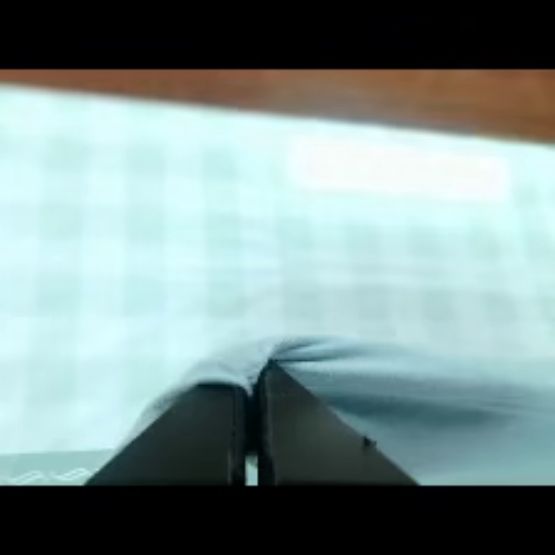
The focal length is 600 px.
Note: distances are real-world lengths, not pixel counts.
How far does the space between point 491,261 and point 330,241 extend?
7.47 inches

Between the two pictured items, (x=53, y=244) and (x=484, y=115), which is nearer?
(x=53, y=244)

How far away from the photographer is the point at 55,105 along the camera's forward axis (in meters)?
0.59

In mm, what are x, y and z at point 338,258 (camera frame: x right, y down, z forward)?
(81, -29, 609)

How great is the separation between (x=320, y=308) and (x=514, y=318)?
221 mm

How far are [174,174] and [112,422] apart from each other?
0.25m

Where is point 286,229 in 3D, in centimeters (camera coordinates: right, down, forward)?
(2.8, -5.9, 60.6)

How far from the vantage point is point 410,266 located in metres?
0.63

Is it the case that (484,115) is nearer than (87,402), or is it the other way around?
(87,402)

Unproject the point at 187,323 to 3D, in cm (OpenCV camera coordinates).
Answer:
(-6.5, 3.3, 54.1)

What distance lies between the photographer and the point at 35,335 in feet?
1.64

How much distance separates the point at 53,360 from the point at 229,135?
296 mm

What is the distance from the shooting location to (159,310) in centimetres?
53.9

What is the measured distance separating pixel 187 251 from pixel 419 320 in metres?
0.24

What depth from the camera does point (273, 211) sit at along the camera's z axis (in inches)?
24.02

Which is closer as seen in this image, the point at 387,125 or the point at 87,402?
the point at 87,402

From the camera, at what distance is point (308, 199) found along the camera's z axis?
2.055ft

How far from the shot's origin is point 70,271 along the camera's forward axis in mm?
531

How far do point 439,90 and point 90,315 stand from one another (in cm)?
50.7

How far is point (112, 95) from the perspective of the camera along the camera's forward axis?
2.011ft

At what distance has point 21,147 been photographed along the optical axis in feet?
1.85
